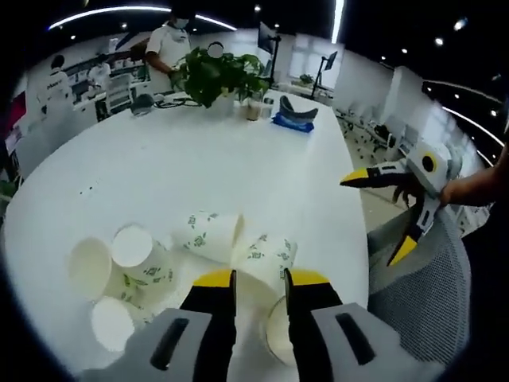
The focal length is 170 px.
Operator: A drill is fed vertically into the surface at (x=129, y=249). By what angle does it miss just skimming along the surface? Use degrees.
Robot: 88
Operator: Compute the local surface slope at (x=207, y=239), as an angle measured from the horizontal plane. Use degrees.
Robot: 37
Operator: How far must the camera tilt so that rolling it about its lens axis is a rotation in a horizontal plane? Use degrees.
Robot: 48
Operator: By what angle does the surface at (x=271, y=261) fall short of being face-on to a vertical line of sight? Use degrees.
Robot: 13
